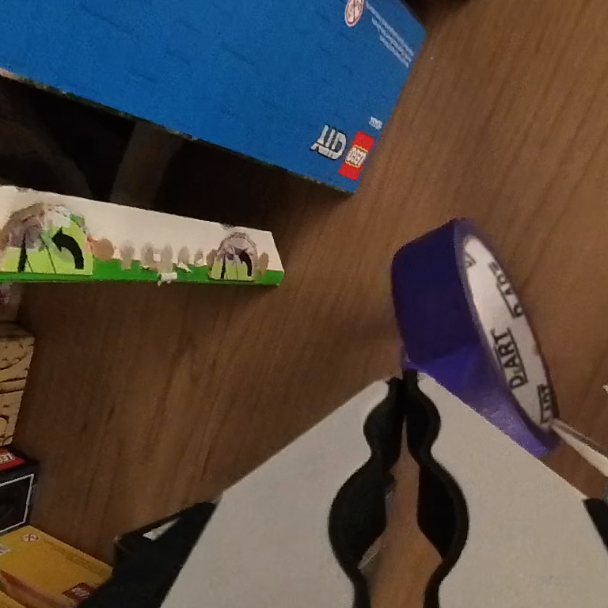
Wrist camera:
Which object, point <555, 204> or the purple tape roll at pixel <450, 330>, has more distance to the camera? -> point <555, 204>
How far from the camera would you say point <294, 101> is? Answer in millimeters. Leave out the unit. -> 250
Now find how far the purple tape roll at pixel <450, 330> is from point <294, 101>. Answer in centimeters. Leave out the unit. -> 12.5
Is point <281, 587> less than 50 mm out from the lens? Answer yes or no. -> no
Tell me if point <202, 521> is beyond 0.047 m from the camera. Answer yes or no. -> yes
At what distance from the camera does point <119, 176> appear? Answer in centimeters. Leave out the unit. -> 32.2
